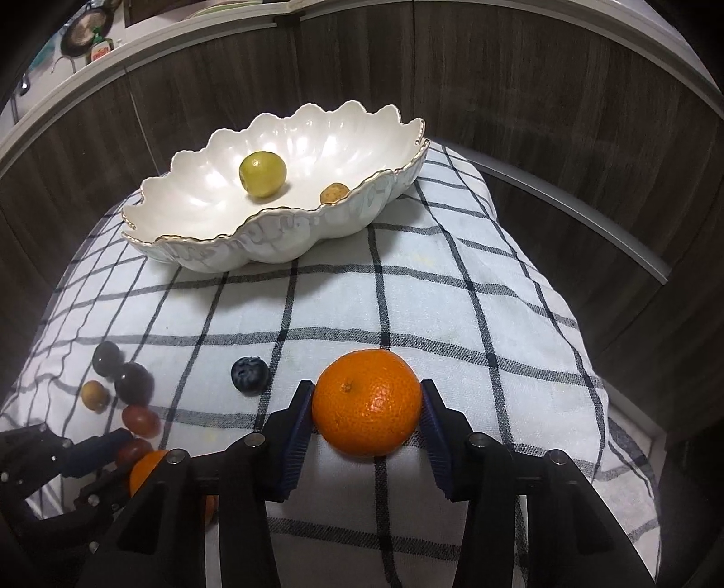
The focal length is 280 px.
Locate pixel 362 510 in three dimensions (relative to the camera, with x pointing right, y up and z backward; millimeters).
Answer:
(-2, -88, -100)

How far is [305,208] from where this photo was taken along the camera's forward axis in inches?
9.08

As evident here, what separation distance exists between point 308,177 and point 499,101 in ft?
1.182

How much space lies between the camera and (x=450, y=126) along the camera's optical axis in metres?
0.433

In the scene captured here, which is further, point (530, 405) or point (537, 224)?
point (537, 224)

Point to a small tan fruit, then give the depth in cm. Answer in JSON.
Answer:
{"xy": [334, 192], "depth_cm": 20.3}

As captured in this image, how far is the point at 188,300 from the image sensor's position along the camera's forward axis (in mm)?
184

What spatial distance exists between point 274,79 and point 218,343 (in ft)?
2.447

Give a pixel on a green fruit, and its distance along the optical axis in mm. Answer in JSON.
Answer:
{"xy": [263, 174], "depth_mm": 222}

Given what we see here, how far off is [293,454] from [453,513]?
7.5 centimetres

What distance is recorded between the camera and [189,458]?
0.063m

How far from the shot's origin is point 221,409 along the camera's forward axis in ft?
0.433

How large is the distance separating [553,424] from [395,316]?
0.107 metres

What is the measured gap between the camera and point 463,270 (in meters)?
0.177

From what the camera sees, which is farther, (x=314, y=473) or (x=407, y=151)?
(x=407, y=151)

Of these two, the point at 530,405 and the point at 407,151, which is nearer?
the point at 530,405

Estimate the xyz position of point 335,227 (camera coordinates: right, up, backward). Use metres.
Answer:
(-0.019, 0.049, -0.158)

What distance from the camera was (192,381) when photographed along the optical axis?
142 millimetres

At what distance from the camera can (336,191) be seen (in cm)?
20.3

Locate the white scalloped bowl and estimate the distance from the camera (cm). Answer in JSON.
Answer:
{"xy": [272, 235], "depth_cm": 13.5}
